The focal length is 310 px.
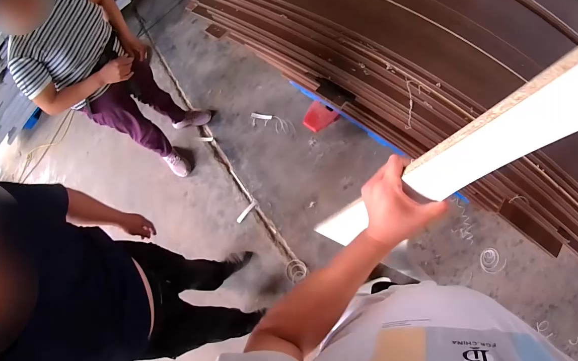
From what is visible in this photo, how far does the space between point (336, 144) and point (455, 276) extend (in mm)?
943

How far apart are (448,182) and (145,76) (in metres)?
1.333

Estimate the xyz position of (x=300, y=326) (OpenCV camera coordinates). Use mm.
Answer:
(11, 210, 413)

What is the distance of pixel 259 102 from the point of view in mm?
1841

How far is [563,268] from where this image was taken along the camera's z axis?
1212 mm

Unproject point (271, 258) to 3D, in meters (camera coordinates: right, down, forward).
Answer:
(-0.094, 0.392, 1.546)

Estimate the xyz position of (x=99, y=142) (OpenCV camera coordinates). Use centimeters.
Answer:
(-140.5, -28.0, 195.1)

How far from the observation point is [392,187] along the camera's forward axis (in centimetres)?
40.0

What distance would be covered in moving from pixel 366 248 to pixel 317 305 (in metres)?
0.108

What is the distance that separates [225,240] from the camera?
5.364ft

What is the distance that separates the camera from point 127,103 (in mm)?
1182

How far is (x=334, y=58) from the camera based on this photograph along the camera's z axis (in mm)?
895

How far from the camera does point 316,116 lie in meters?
1.612

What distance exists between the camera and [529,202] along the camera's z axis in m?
0.717

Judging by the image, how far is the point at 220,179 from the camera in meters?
1.713

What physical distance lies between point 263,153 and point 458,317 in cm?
151.0

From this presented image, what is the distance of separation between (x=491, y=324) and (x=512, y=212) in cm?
67.3
